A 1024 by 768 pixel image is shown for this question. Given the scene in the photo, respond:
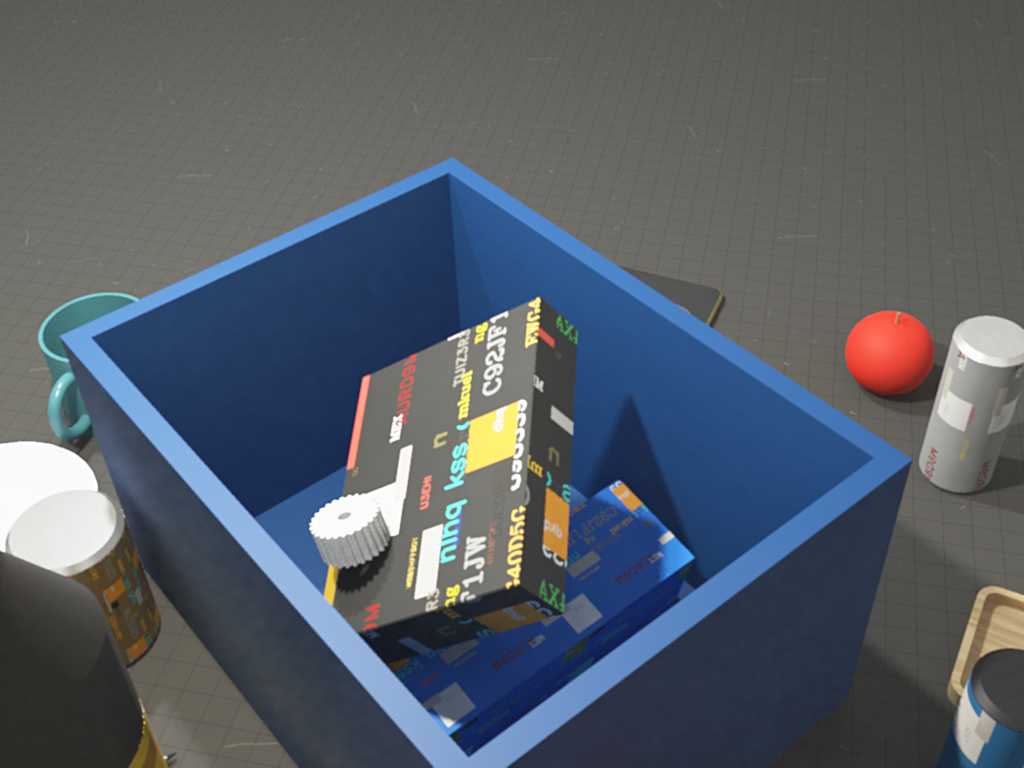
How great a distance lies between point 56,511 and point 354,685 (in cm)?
31.7

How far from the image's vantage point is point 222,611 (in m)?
0.734

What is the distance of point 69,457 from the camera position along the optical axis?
37.24 inches

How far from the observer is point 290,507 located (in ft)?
3.047

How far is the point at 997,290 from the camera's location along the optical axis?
1.101 metres

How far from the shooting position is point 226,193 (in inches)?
49.43

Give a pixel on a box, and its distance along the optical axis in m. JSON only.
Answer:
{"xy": [464, 486], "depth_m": 0.686}

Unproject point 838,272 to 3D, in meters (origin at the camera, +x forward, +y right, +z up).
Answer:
(1.127, 0.299, 0.102)

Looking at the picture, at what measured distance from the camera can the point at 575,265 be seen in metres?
0.793

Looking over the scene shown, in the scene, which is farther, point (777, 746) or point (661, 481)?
point (661, 481)

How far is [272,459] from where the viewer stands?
2.959ft

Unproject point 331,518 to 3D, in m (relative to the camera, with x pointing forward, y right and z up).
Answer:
(0.696, -0.102, -0.076)

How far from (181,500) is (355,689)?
17.7 centimetres

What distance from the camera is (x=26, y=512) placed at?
31.03 inches

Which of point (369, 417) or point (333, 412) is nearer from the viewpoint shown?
point (369, 417)

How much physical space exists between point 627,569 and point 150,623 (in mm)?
325

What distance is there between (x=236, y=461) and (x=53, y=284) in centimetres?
38.7

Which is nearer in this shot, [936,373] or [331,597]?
[331,597]
